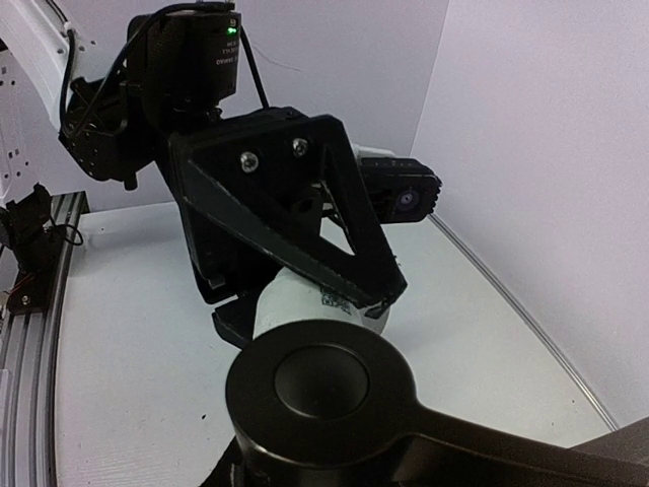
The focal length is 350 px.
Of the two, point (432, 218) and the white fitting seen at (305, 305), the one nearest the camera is the white fitting seen at (305, 305).
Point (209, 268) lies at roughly 15.2 cm from the camera.
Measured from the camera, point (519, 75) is 50.5 cm away.
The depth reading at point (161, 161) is 19.7 cm.
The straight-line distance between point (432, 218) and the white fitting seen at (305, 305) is 71.6 cm.
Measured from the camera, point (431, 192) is 19.7 cm away.
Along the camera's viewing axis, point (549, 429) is 36.0 cm out.
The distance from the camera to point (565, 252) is 48.3 cm.
